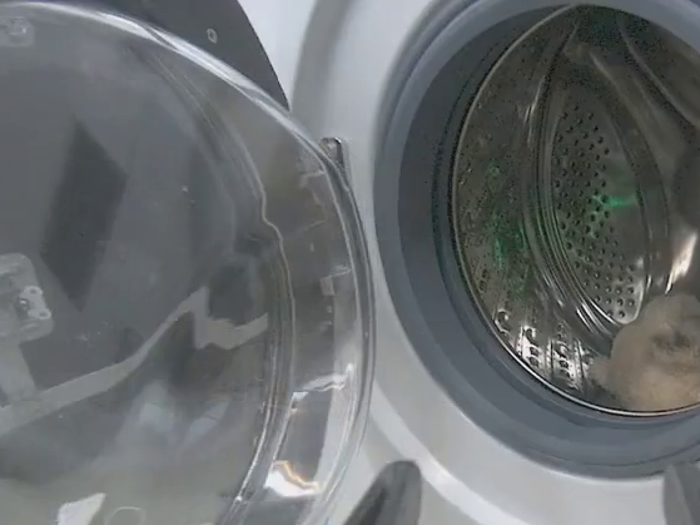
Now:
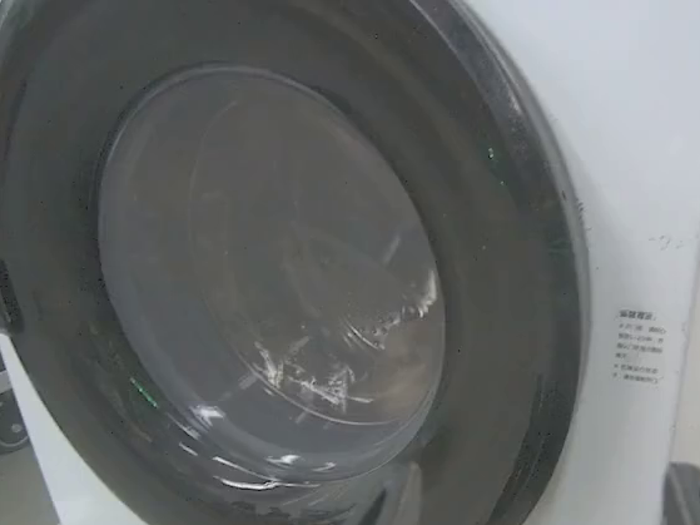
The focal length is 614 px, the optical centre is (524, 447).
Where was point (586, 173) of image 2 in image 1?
out of view
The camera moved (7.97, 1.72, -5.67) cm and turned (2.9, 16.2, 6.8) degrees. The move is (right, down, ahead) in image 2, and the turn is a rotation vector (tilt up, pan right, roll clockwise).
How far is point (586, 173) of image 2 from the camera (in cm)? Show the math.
In image 1: out of view, so can't triangulate
Depth by eye ≈ 35.5 cm
